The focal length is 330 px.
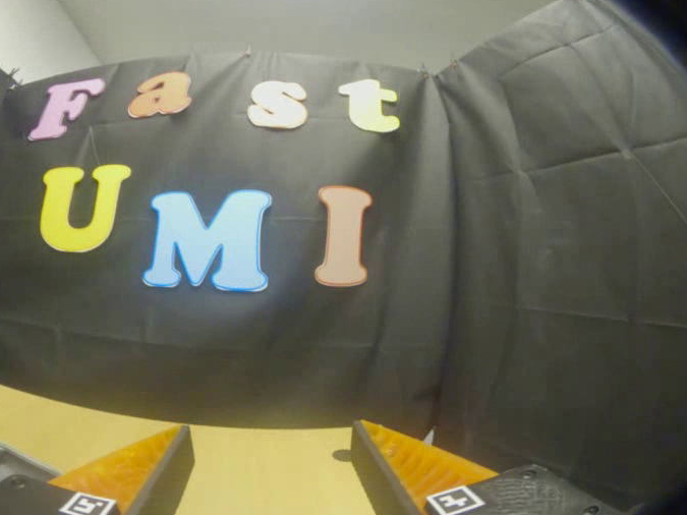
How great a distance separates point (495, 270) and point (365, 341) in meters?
0.418

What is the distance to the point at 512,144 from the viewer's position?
771mm

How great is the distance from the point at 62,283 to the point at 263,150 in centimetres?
74.3

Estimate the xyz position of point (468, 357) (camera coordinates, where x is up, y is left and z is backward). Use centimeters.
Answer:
(-29.9, -35.9, -81.7)

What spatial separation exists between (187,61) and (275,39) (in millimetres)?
1298

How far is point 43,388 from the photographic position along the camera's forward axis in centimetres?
57.9

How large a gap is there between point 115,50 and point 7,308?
8.170ft

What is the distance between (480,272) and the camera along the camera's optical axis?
847mm

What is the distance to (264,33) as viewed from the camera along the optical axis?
1.740m

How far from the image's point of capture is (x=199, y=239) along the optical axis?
2.626 feet

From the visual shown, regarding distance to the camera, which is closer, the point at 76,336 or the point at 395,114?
the point at 76,336

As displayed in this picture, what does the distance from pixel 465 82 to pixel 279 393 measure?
4.176ft

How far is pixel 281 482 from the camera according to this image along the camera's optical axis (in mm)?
432

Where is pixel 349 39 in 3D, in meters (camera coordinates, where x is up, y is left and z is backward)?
(1.666, -0.149, -1.741)

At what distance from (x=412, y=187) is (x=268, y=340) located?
0.662 metres

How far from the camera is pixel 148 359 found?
2.320ft

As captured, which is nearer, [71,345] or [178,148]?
[71,345]

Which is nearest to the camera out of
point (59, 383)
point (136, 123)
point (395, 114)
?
point (59, 383)

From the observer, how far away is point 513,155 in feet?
2.524

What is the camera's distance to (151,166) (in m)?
0.797

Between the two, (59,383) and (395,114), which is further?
(395,114)

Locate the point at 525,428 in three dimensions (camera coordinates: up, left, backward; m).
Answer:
(-0.436, -0.469, -0.589)

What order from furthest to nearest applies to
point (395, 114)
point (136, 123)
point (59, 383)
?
point (395, 114), point (136, 123), point (59, 383)
